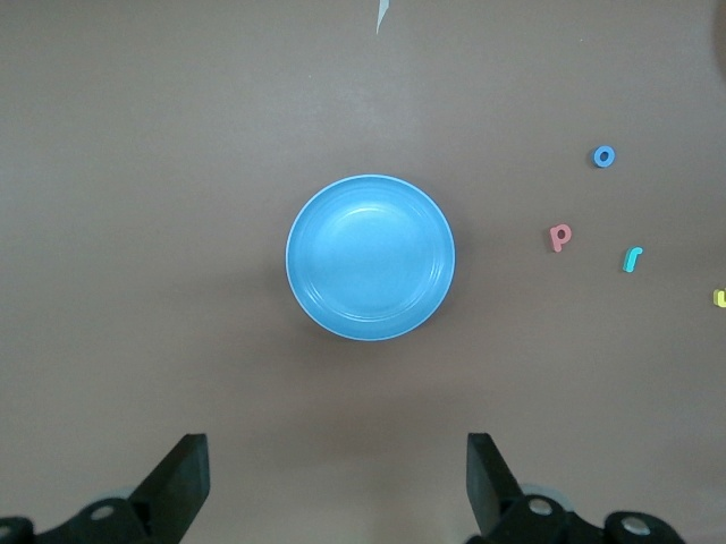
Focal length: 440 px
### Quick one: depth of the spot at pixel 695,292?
roughly 57.3 cm

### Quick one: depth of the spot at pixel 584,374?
roughly 58.9 cm

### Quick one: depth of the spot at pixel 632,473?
roughly 62.8 cm

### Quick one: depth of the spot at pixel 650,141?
roughly 52.5 cm

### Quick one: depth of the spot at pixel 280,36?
roughly 47.8 cm

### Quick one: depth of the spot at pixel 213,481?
roughly 59.6 cm

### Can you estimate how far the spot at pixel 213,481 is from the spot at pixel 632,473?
roughly 59.3 cm

